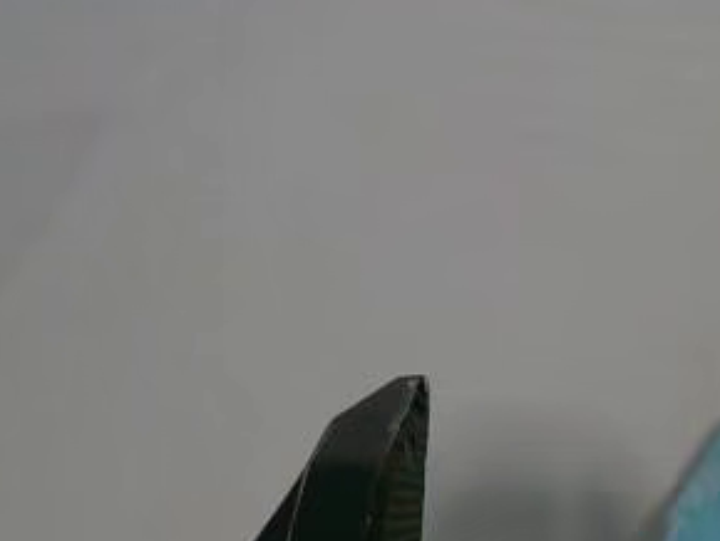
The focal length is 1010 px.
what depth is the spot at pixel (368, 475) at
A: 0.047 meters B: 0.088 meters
B
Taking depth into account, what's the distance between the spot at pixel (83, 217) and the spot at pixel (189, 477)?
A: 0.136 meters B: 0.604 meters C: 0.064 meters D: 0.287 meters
A
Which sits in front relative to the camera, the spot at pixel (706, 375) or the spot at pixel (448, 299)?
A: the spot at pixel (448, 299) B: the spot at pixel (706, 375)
B
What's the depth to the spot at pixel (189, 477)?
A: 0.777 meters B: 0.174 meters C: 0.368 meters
C
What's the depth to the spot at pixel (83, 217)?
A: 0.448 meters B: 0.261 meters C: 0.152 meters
A
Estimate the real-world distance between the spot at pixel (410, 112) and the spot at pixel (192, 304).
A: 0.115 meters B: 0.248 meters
A
